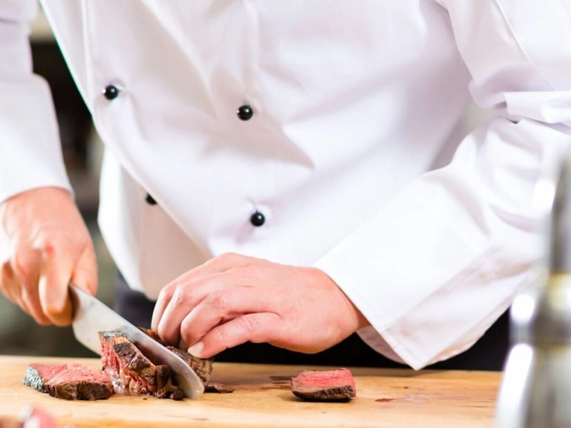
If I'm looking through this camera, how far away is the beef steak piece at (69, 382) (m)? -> 1.28 meters
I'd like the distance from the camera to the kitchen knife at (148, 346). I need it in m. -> 1.33 meters
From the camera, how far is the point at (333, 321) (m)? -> 1.34 meters
